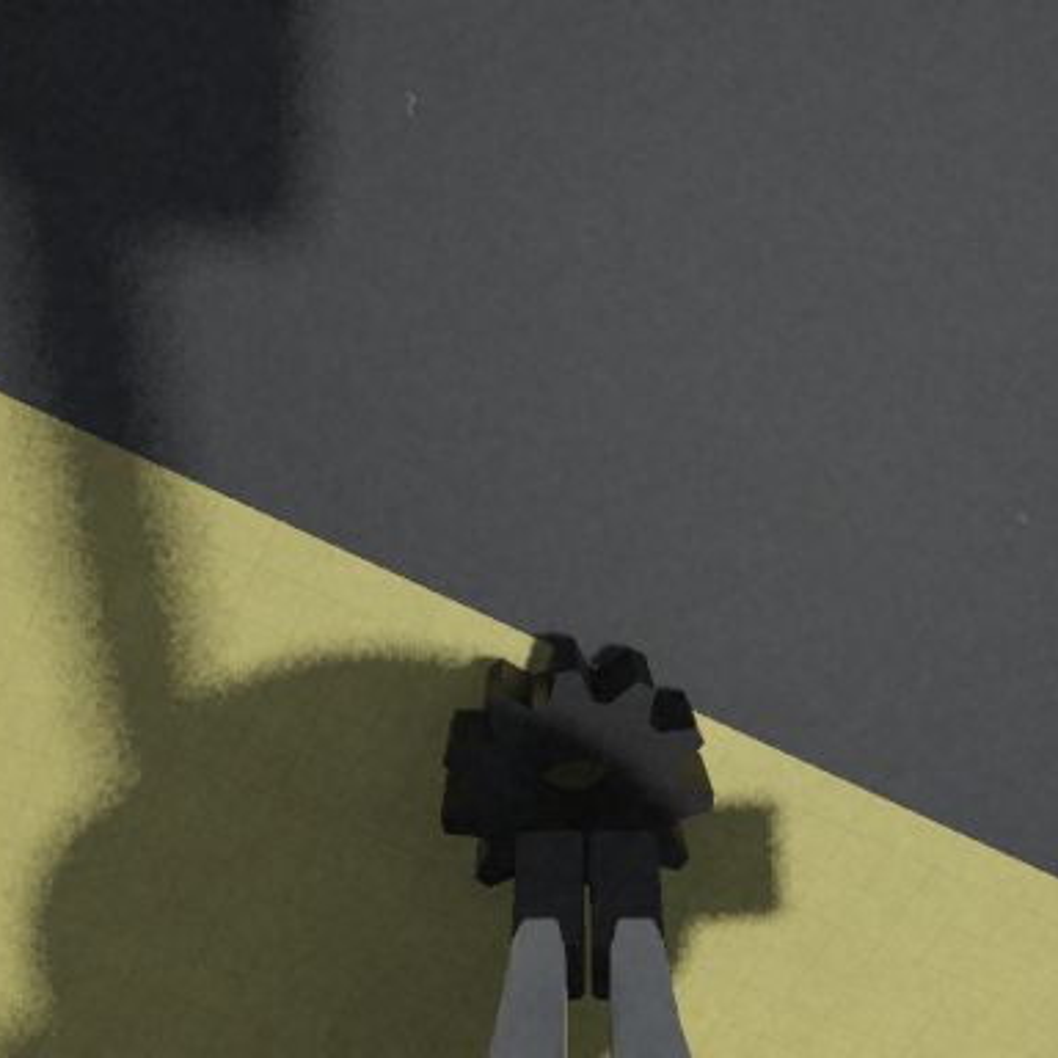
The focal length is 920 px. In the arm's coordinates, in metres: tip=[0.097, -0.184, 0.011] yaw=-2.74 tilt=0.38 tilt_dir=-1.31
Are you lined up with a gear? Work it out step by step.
Gear: at (574, 731)
Where the gripper would land: (578, 771)
Offset right in the picture ~ -0.001 m
Offset up in the picture ~ 0.012 m
Picture right, in the arm's axes = (cos(yaw), sin(yaw)) = (cos(-2.74), sin(-2.74)) = (-0.920, -0.391)
Picture up, in the arm's axes = (-sin(yaw), cos(yaw)) = (0.391, -0.920)
Move = offset right * picture right + offset up * picture up = -0.001 * (-0.920, -0.391) + 0.012 * (0.391, -0.920) = (0.006, -0.011) m
Goal = tip + move = (0.097, -0.184) + (0.006, -0.011) = (0.103, -0.195) m
Distance to move = sqrt(0.006**2 + (-0.011)**2) = 0.013 m
Lined up (within 0.02 m)? 0.013 < 0.02, so yes
